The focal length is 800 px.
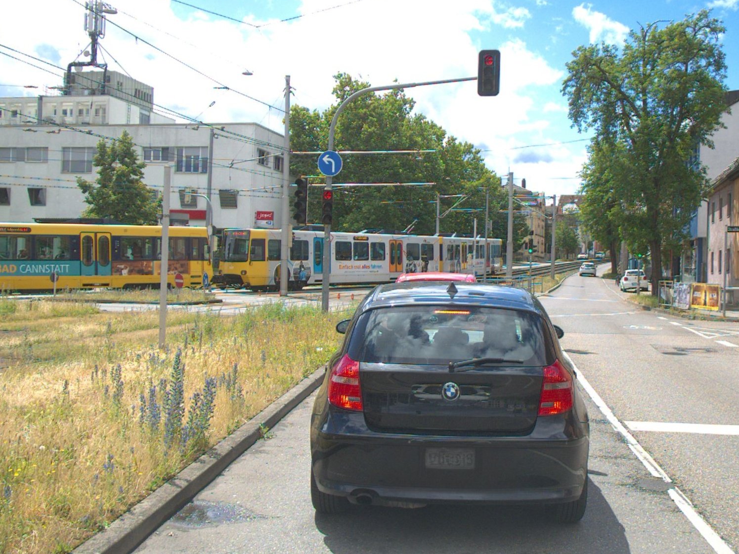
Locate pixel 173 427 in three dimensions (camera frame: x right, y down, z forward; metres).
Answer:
(-1.45, 1.06, 6.03)

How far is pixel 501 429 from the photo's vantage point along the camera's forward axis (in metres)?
4.31

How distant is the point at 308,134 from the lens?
261 feet

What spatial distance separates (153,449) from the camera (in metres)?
5.73

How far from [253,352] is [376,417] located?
785cm

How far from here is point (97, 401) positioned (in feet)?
25.9

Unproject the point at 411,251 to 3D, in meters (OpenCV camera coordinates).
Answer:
(2.90, -1.72, 55.51)

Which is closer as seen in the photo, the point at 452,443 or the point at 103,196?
the point at 452,443

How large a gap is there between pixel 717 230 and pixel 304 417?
38.6 m

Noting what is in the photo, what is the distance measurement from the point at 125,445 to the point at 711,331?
17936 millimetres

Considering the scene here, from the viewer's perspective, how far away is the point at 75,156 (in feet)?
243

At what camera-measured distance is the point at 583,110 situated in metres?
37.5

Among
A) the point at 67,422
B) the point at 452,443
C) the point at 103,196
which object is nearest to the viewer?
the point at 452,443

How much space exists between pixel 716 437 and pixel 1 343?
12926 mm

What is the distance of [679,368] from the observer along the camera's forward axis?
1274 cm

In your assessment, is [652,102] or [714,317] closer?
[714,317]

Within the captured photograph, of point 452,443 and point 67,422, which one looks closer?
point 452,443

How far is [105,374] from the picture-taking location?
9.19 meters

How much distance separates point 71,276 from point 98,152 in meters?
25.2

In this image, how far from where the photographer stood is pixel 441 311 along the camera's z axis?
4.55 meters

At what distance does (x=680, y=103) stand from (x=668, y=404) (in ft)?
92.6

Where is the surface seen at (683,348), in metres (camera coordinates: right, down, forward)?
(6.61, 1.43, 16.47)

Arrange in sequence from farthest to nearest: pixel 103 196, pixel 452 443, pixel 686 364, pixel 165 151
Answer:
pixel 165 151 > pixel 103 196 > pixel 686 364 > pixel 452 443
